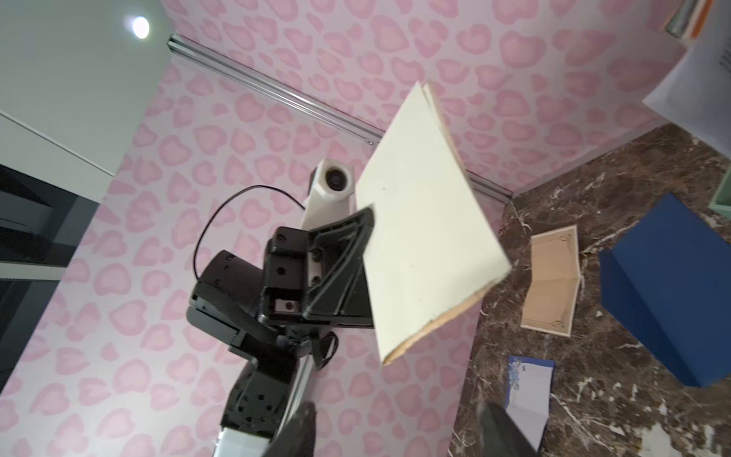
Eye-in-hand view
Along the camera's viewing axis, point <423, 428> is 79.2 centimeters out.
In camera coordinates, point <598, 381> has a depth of 42.3 centimeters.
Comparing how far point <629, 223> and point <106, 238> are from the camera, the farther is point <106, 238>.
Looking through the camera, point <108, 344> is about 73.7 centimeters away.
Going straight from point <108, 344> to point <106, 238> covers 21.6 centimeters.
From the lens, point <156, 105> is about 82.9 centimeters away.
